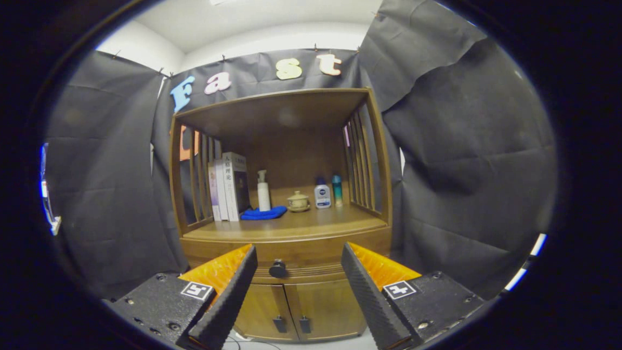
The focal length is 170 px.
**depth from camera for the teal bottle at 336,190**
70.9 centimeters

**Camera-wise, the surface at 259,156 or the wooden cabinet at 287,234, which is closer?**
The wooden cabinet at 287,234

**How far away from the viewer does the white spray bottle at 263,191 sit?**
66.3 centimeters

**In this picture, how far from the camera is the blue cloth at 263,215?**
55.9 centimeters

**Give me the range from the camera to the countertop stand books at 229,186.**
54.5 centimeters

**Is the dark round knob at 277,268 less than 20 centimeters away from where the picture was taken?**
No

